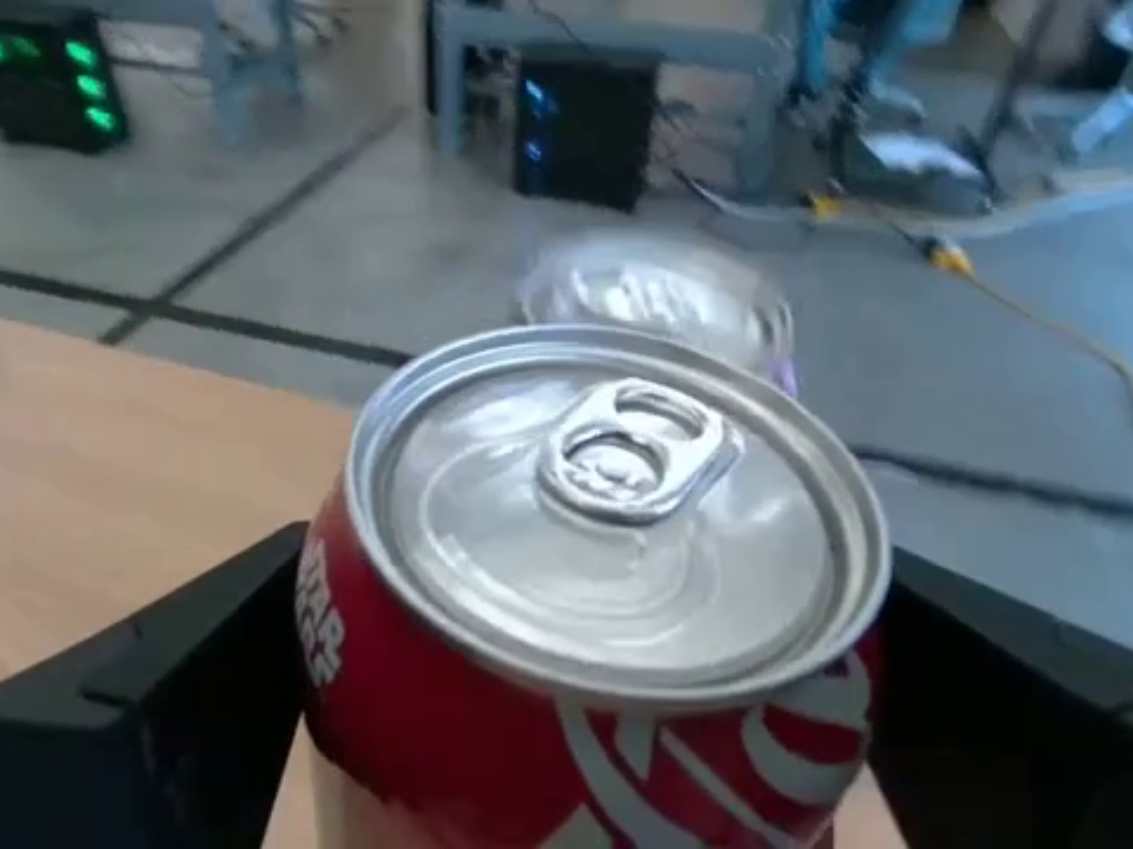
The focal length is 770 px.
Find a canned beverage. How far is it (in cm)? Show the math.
Position in the image: (593, 567)
Opposite edges: (298, 587), (886, 587)
Apparent size = 886 − 298 = 588 px
Real size ≈ 6.1 cm
Depth = focal length × real size ÷ apparent size = 770 × 6.1 ÷ 588 = 8.0 cm
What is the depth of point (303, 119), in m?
3.218
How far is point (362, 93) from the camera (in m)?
3.451
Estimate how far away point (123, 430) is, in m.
0.307
